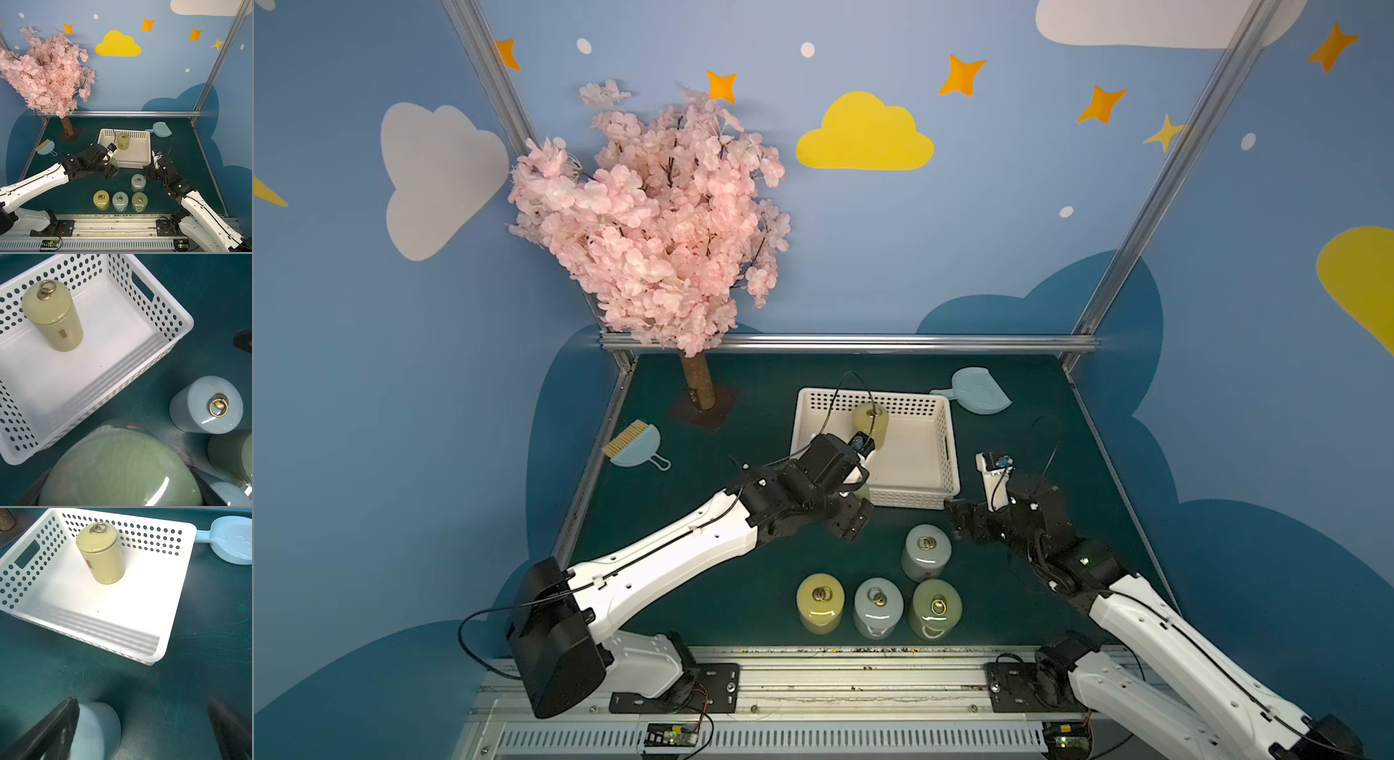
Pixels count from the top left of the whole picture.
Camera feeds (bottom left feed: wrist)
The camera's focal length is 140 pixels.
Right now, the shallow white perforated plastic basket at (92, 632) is 22 centimetres from the gripper tips.
